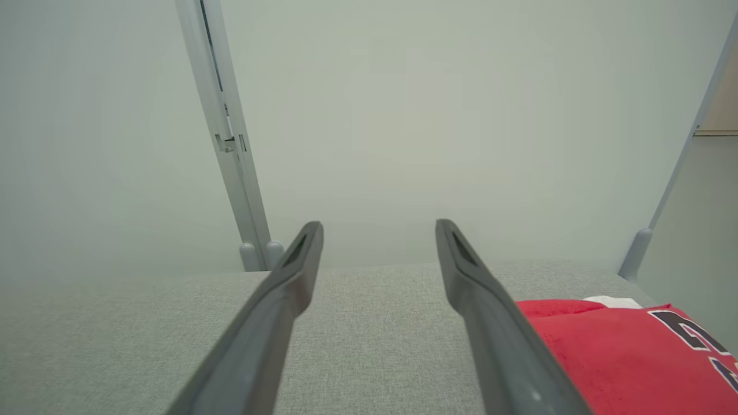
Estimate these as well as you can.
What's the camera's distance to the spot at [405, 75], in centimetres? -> approximately 53.6cm
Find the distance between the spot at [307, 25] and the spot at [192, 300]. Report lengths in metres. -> approximately 0.478m
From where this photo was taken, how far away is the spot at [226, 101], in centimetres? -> approximately 55.6cm
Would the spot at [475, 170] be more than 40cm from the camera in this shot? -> yes
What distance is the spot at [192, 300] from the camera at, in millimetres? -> approximately 348mm
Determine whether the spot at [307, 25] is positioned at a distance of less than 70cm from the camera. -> yes
